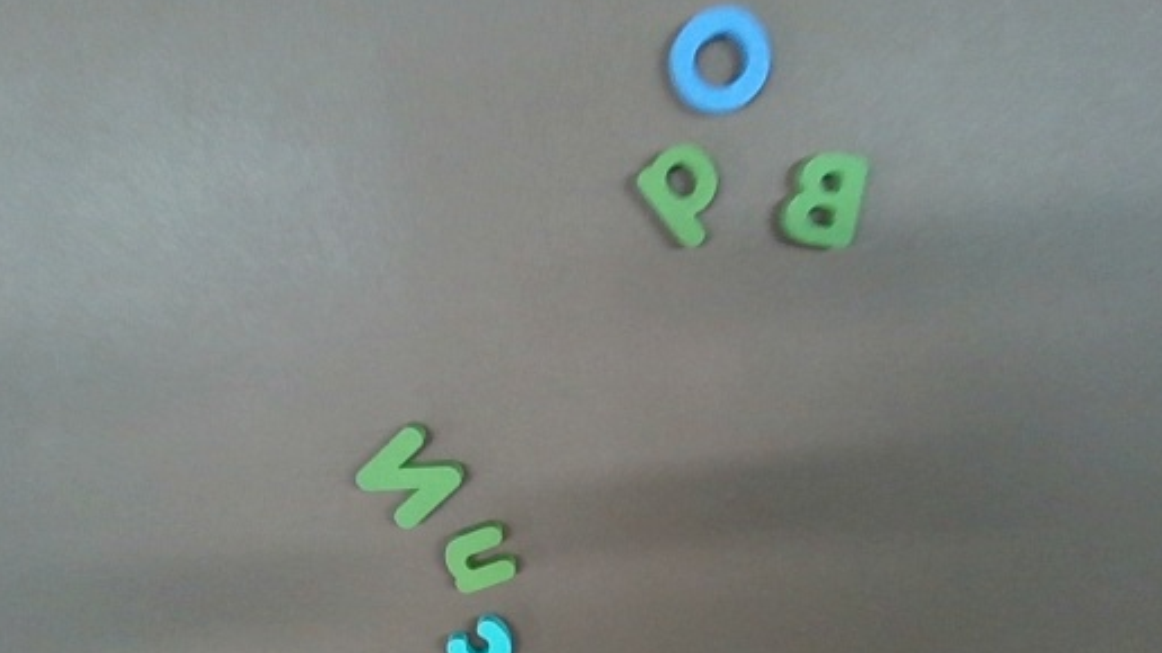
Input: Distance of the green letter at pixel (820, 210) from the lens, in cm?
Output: 31.3 cm.
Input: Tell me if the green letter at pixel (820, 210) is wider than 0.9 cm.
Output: Yes.
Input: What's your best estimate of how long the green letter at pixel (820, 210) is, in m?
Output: 0.032 m.
